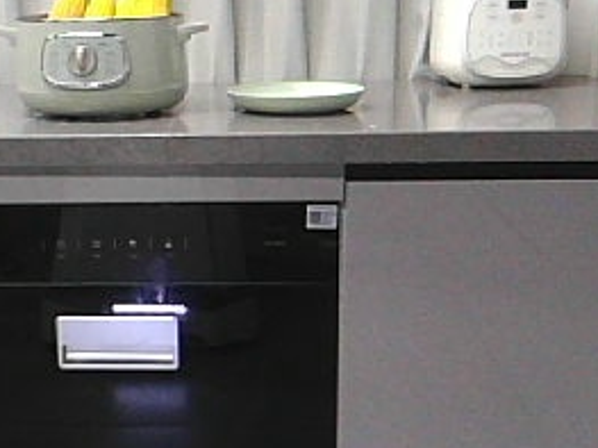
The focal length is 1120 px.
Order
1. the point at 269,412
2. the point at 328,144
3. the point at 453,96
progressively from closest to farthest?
the point at 328,144 < the point at 269,412 < the point at 453,96

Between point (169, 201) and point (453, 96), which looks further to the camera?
point (453, 96)

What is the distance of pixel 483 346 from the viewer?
4.878 ft

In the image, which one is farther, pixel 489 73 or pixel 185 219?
pixel 489 73

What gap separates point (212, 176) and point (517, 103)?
495 mm

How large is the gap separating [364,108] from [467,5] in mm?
281

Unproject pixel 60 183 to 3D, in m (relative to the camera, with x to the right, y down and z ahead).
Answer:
(-0.304, -0.053, 1.432)

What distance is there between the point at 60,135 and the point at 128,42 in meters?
0.169

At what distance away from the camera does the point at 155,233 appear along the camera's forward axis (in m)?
1.452

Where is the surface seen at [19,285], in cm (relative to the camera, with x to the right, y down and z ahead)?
(-36.9, 8.1, 146.8)

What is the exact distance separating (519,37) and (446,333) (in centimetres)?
55.7

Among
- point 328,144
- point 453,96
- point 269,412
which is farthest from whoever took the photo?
point 453,96

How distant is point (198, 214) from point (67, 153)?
183 millimetres

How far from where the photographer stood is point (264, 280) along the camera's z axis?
1.460 m

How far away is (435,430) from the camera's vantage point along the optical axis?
4.967ft

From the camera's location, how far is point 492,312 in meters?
1.476

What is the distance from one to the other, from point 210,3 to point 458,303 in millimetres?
790

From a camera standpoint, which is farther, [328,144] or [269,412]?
[269,412]

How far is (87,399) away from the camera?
1.515 meters

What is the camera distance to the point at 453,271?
1.462 m

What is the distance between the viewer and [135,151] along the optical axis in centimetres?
140.6

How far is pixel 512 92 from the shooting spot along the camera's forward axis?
5.978 ft

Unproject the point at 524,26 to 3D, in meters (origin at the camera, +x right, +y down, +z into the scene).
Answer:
(0.341, -0.301, 1.806)
